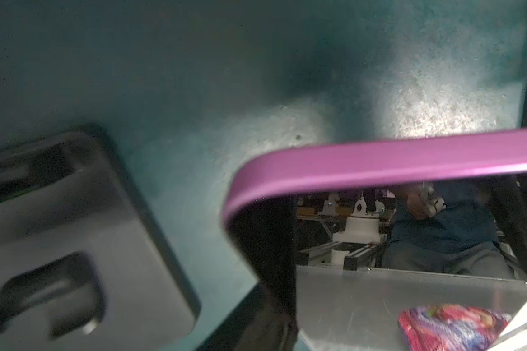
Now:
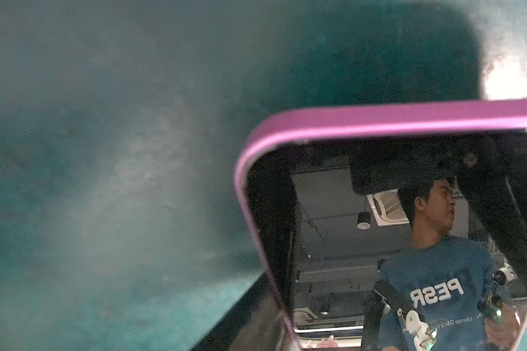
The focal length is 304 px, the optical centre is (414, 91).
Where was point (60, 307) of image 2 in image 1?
[219, 169]
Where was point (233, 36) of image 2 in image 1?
[324, 17]
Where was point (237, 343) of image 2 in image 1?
on the gripper
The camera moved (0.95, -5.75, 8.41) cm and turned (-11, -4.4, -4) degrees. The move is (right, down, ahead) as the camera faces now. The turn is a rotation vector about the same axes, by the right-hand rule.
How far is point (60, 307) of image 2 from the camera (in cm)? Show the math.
Match in image 1: (219, 169)
Lens distortion: small, but non-square pixels can throw off triangulation
Depth ≈ 8.5 cm
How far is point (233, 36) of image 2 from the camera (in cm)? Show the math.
Match in image 1: (324, 17)
Lens distortion: small
Without the rotation = (324, 17) rotated by (11, 4.4, 4) degrees = (351, -52)
Shift in x = 351 − 233 = 118 px
Pixels from centre = 351 − 414 = -63 px
Depth = (focal length × move right − pixels from centre × move ahead) / shift = (304 × 0.95 − (-63) × 8.41) / 118 = (288.8 − (-529.83)) / 118 = 818.63 / 118 = 6.9 cm
